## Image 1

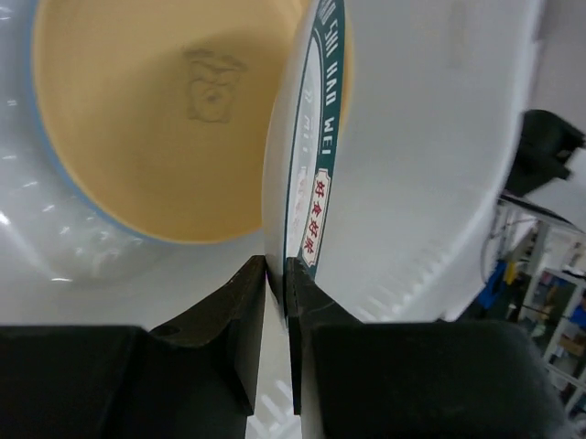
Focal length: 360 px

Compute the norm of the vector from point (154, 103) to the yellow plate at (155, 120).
0.9 cm
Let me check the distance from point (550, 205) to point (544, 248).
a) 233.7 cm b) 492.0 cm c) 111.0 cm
c
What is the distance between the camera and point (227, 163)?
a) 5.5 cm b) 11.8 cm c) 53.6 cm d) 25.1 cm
d
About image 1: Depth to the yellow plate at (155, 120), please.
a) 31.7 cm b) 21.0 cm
b
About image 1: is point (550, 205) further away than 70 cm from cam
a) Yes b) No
b
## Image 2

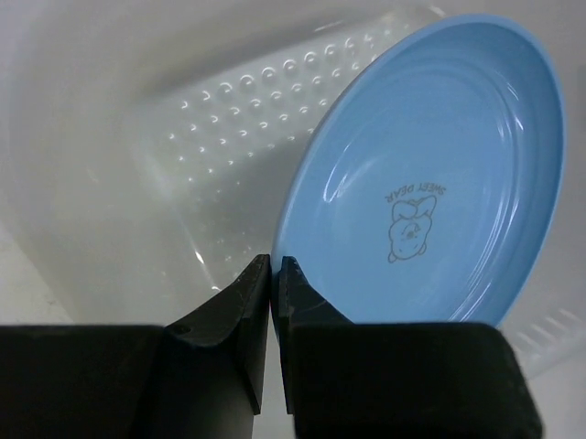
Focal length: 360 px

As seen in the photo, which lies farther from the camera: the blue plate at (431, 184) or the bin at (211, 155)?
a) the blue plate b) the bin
b
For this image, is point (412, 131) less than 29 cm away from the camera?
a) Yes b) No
a
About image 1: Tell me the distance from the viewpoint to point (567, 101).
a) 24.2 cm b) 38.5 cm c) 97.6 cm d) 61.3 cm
d
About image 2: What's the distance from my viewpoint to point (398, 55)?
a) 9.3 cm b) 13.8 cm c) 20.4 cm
b
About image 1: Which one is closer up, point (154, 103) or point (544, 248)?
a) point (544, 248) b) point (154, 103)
b
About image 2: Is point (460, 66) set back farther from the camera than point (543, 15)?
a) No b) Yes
a
